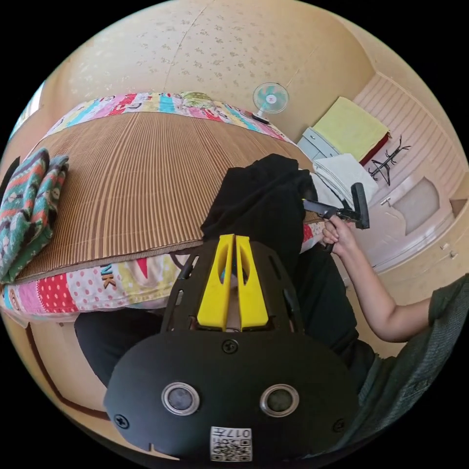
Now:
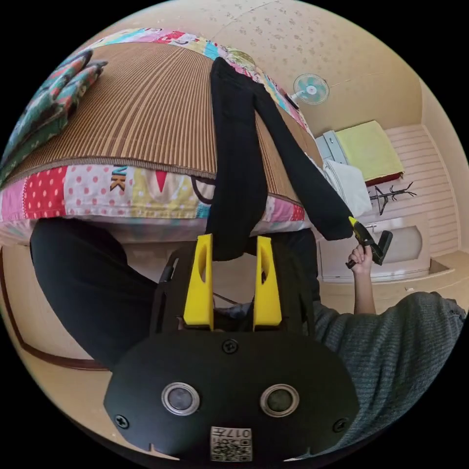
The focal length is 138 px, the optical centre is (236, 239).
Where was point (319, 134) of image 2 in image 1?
[299, 136]
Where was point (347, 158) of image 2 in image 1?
[334, 147]
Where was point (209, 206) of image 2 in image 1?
hidden
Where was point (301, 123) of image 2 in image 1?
[277, 136]
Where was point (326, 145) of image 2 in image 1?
[310, 144]
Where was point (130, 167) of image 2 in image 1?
[114, 264]
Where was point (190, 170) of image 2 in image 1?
[167, 247]
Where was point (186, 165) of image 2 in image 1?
[162, 244]
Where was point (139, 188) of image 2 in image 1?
[128, 280]
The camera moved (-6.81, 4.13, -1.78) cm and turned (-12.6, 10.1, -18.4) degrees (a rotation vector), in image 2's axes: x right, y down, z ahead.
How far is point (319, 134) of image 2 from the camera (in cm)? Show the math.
In image 1: (299, 136)
Lens distortion: too large to triangulate
Depth ≈ 156.6 cm
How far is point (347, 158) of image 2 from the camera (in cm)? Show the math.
In image 1: (334, 147)
Lens distortion: too large to triangulate
Depth ≈ 140.1 cm
